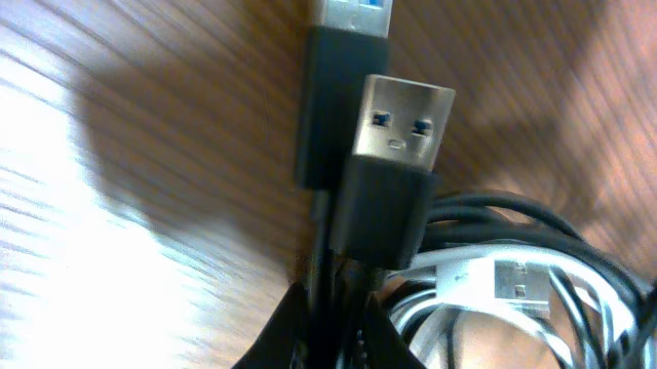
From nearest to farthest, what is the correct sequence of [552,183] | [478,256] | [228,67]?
1. [228,67]
2. [478,256]
3. [552,183]

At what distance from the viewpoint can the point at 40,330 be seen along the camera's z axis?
0.079 m

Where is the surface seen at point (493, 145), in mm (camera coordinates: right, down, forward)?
(44, -11, 91)

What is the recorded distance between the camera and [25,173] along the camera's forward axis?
0.060 metres

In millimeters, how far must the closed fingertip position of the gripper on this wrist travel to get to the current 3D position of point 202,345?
40

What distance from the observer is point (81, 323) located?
81 mm

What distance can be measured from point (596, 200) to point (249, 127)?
126 mm

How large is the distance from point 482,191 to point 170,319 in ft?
0.311

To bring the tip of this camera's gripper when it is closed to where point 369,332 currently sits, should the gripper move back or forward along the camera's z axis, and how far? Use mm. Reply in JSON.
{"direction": "back", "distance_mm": 30}

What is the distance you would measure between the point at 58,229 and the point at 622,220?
0.610 ft

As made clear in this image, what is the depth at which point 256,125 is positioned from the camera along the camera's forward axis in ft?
0.224

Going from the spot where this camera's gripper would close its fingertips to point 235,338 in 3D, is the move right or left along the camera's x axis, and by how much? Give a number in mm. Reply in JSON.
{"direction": "left", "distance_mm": 28}

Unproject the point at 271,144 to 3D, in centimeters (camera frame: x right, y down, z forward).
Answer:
(-1.3, -0.9, 7.2)

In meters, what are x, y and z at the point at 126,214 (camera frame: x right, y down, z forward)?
(-0.043, 0.006, 0.070)

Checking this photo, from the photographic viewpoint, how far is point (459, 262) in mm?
82

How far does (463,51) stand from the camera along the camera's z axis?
73mm

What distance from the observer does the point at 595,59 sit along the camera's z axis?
8.6cm

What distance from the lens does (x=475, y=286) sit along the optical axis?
8.1cm

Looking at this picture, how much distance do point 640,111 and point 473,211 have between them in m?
0.067

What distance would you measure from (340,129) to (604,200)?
117 millimetres

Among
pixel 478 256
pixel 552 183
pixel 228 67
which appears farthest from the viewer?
pixel 552 183

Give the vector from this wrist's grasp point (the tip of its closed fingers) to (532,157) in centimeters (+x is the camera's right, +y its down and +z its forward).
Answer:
(6.1, -4.2, 0.3)

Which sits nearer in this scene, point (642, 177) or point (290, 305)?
point (290, 305)

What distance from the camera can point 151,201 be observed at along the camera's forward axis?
0.231ft

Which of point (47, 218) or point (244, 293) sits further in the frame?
point (244, 293)

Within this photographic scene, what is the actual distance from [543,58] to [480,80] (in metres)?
0.018
